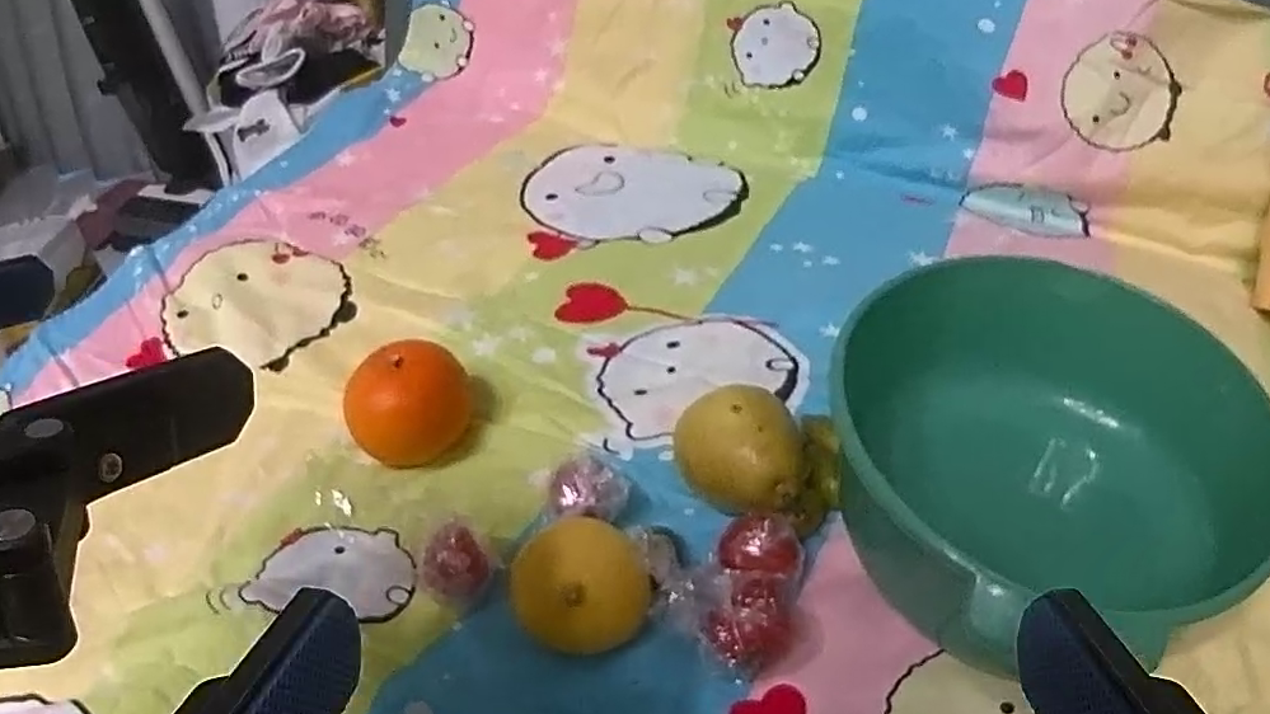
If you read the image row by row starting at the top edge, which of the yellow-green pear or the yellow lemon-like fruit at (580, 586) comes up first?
the yellow-green pear

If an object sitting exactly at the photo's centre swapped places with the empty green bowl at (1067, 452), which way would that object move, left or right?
right

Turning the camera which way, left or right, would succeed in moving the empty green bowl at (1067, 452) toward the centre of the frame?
right

